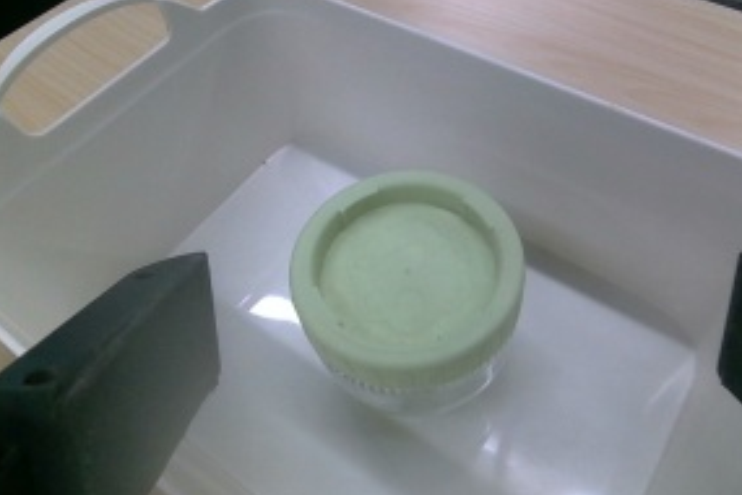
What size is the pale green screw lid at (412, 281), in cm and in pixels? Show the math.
True span: about 7.6 cm
Edges: (290, 281), (522, 281)
Span in the image = 522 - 290 = 232 px
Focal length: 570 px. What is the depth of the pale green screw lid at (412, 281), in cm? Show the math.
Distance from the camera = focal length * true span / span in the image = 570 * 7.6 / 232 = 18.7 cm
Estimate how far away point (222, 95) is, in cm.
27.1
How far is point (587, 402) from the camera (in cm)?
23.5
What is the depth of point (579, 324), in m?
0.253
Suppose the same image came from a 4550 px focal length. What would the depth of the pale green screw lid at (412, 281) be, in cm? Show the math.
Distance from the camera = focal length * true span / span in the image = 4550 * 7.6 / 232 = 149.1 cm
